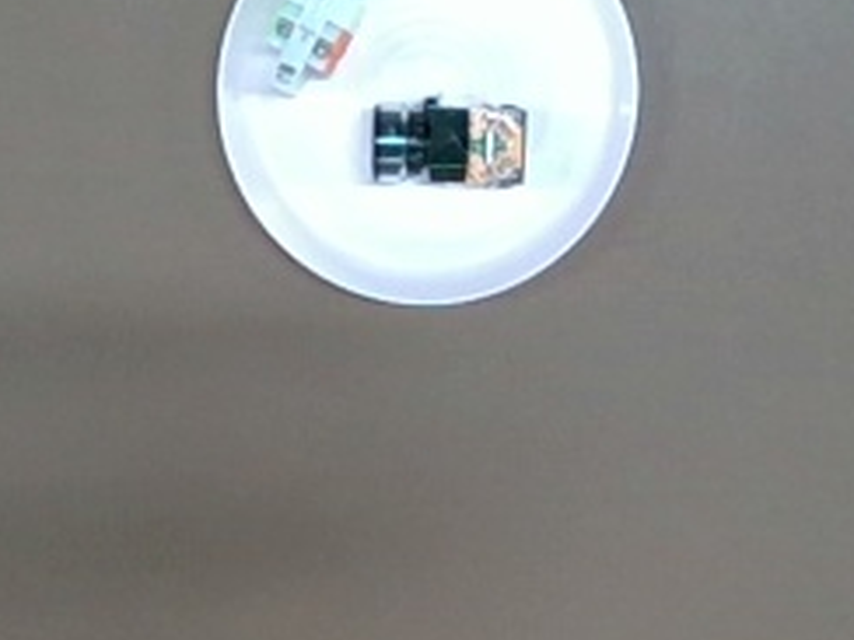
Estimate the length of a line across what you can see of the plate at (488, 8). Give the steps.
Actual size ~ 18.3 cm
Edge pixels: (218, 90), (635, 90)
Size in pixels = 635 - 218 = 417 px
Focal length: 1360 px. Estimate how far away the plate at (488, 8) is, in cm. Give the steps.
Distance from the camera = focal length * actual size / size in pixels = 1360 * 18.3 / 417 = 59.7 cm
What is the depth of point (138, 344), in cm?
63.8
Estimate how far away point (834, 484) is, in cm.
63.6
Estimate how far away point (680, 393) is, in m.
0.63
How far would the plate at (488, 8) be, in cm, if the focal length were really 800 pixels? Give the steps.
Distance from the camera = focal length * actual size / size in pixels = 800 * 18.3 / 417 = 35.1 cm
